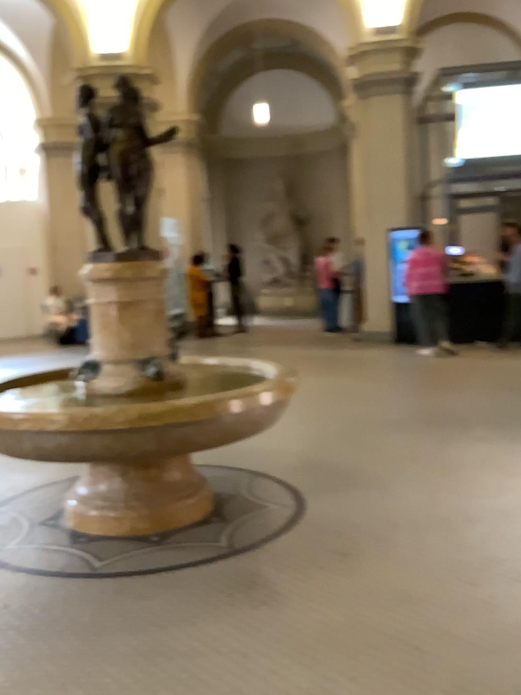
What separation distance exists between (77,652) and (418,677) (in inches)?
49.9

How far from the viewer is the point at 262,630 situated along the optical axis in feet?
10.3

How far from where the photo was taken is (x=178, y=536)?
4177 mm

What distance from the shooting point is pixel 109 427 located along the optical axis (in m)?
3.68

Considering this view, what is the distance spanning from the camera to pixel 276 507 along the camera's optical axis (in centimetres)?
454

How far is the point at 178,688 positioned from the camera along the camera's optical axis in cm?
274

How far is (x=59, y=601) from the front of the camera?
3.47 m

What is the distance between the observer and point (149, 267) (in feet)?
14.6

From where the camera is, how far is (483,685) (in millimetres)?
2705

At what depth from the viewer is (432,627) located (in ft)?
10.2

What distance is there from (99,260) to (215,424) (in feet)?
4.04

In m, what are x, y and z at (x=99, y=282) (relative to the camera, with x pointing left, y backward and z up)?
(0.92, -4.39, 0.37)

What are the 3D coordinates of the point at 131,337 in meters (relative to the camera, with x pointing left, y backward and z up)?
(0.73, -4.43, 0.06)

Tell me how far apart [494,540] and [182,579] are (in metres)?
1.56

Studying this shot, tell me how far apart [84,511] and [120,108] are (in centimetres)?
230

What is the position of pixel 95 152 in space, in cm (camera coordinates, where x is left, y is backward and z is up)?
(93, -436, 111)
